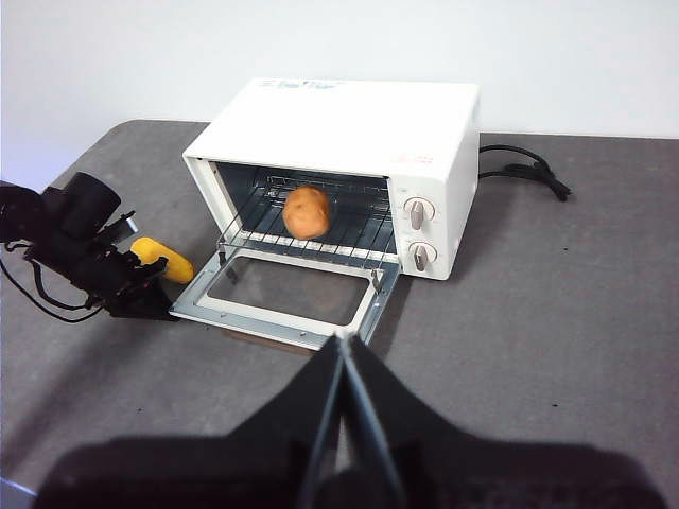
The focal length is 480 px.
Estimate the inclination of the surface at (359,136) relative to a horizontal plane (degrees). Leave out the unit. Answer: 1
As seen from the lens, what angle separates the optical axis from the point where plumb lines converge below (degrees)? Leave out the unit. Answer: 44
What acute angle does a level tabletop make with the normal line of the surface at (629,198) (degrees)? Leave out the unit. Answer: 90
